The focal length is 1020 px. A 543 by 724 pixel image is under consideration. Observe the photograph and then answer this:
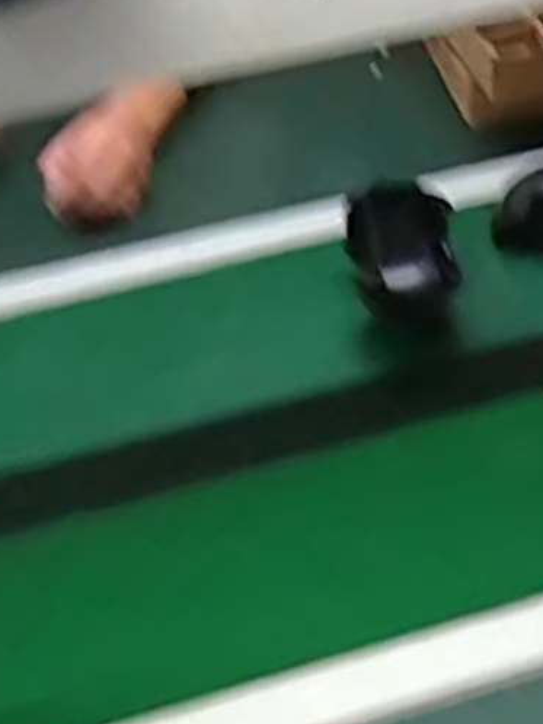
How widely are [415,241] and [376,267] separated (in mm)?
43

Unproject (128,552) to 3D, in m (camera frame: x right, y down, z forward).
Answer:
(-0.102, 0.138, 0.751)

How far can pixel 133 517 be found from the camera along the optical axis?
76.1 cm

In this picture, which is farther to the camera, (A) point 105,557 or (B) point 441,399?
(B) point 441,399

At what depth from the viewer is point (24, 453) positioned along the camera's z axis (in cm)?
110.6

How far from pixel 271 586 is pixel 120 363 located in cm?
44.4

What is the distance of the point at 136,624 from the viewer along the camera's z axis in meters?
0.736

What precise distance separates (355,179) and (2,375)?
423 mm

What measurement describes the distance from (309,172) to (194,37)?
764mm

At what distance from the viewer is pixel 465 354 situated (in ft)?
2.738

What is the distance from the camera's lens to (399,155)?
1036mm

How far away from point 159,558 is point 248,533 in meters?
0.067

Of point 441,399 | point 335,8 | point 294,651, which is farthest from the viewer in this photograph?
point 441,399

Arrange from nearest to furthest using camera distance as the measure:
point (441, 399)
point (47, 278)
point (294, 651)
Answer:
point (294, 651), point (441, 399), point (47, 278)

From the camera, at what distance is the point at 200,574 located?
739mm

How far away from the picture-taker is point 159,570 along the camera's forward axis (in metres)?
0.744

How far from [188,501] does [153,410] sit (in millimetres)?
386

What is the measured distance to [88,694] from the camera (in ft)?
2.363

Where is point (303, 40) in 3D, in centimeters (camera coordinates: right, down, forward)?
(1.1, -10.6, 33.7)

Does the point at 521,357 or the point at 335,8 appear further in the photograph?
the point at 521,357

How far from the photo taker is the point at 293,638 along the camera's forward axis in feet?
2.385

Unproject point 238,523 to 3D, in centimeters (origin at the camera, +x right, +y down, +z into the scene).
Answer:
(-2.3, 11.6, 74.1)
